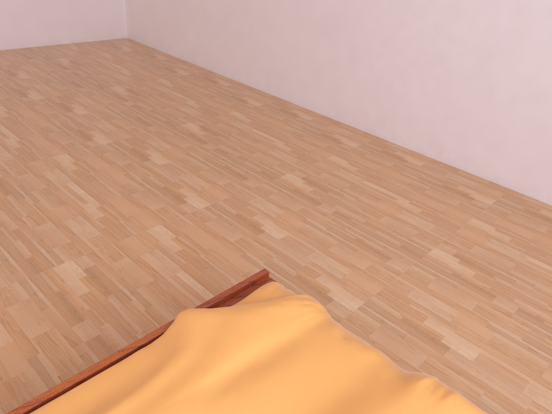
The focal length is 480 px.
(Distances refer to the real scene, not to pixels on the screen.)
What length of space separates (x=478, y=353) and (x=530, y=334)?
0.23m

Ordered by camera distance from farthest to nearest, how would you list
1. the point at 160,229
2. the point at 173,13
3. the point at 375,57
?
the point at 173,13 → the point at 375,57 → the point at 160,229

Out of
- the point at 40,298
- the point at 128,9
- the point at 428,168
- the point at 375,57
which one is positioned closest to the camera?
the point at 40,298

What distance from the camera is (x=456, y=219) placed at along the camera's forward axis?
7.09 feet

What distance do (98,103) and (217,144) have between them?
0.93 metres

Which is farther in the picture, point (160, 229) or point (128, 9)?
point (128, 9)

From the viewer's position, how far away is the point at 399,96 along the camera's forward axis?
276 cm

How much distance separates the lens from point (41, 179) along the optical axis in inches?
83.8

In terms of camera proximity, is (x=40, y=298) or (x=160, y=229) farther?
(x=160, y=229)

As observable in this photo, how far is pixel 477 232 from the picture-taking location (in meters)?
2.08

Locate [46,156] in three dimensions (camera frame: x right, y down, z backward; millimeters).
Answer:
(-1117, -245, -2322)

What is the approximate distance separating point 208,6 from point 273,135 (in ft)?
4.81

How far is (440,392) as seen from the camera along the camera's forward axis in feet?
2.96

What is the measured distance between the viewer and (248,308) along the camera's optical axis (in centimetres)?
107

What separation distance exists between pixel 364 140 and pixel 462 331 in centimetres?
156

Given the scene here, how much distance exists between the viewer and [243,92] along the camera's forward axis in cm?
346

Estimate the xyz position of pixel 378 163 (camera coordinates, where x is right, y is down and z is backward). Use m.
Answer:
(0.56, -0.24, -2.61)

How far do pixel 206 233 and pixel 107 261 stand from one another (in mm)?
389

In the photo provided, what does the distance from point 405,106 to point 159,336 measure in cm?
217

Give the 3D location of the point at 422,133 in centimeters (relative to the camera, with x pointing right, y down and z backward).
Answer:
(84, -42, -273)

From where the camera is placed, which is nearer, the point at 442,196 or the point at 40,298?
the point at 40,298

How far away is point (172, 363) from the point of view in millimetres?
924

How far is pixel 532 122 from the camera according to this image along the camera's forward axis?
7.58ft
